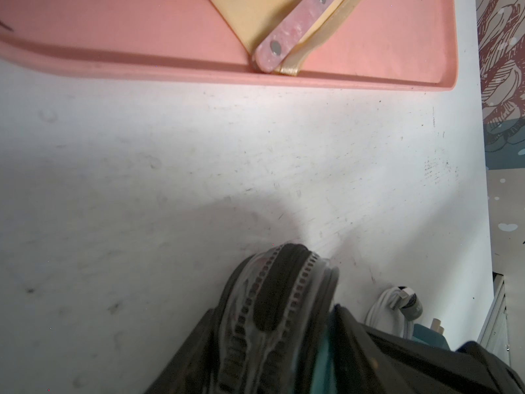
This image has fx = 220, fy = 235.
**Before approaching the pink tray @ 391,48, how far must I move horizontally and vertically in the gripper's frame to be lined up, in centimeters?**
The alignment correction needed for the pink tray @ 391,48 in the gripper's frame is 9.7 cm to the right and 10.5 cm up.

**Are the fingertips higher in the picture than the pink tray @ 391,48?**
No.

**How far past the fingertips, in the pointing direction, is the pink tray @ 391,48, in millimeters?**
That'd be 154 mm.

